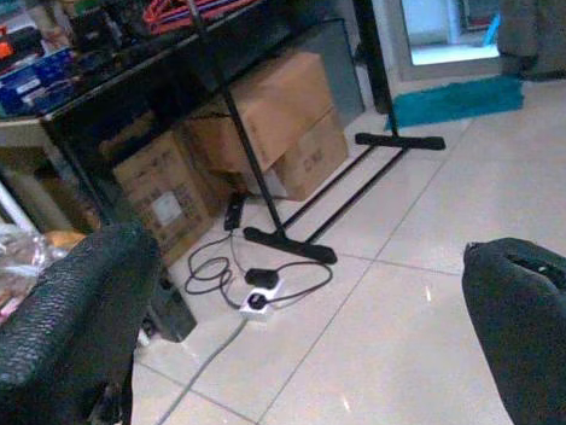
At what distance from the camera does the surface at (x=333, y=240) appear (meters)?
1.410 m from the camera.
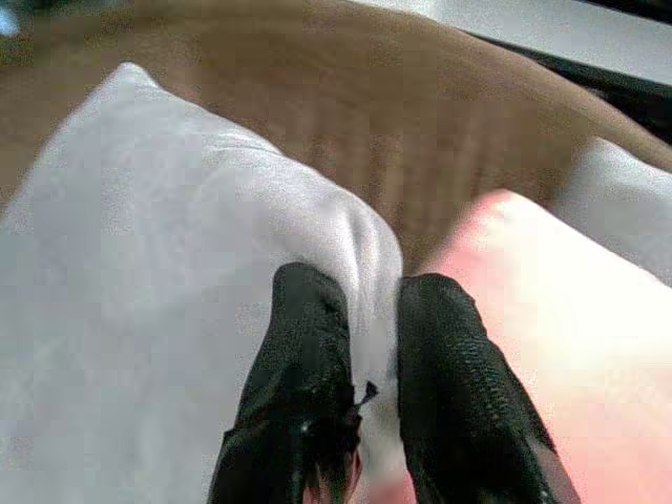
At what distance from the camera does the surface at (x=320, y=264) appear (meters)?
0.090 m from the camera.
